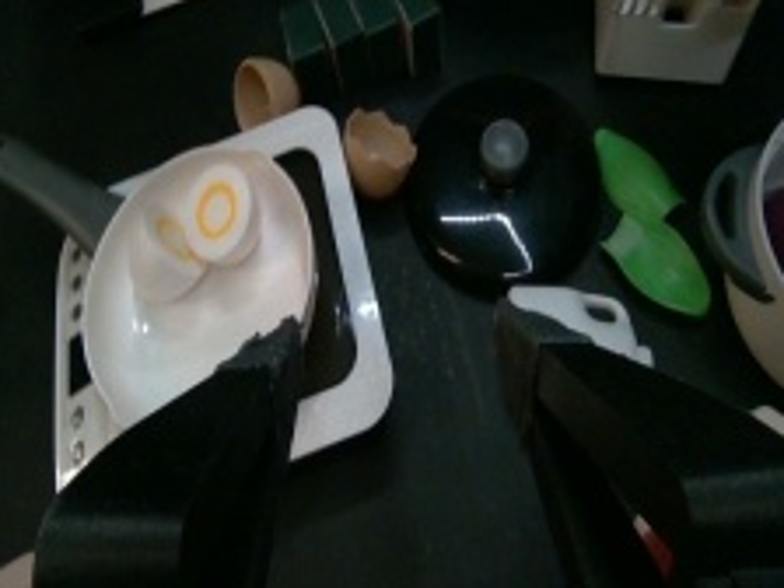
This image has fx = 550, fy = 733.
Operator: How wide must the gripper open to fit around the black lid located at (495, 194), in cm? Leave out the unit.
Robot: 10.5
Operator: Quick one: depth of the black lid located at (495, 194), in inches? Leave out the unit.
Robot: 11.8
